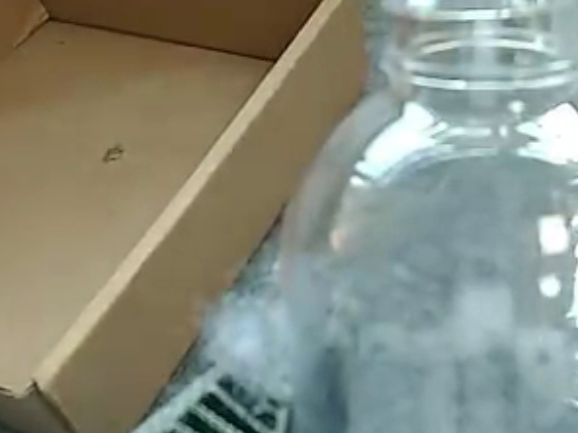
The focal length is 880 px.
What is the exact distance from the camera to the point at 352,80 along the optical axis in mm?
283

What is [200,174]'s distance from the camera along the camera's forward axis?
0.737ft

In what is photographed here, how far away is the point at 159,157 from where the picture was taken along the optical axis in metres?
0.294

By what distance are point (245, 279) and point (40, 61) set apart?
14.2 cm

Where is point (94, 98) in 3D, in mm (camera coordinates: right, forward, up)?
(-68, 321, 42)

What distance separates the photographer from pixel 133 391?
218mm

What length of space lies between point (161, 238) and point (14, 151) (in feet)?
0.396

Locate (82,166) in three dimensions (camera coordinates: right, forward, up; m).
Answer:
(-0.067, 0.299, 0.017)

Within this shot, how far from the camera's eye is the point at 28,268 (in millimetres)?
274

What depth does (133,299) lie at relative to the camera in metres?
0.208

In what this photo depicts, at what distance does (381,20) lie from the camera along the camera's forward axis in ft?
1.052

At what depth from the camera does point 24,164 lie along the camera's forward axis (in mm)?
306

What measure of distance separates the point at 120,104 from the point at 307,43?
0.303 ft

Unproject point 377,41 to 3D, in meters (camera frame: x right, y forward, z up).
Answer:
(0.032, 0.313, 0.063)

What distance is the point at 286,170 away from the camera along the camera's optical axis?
26.0cm
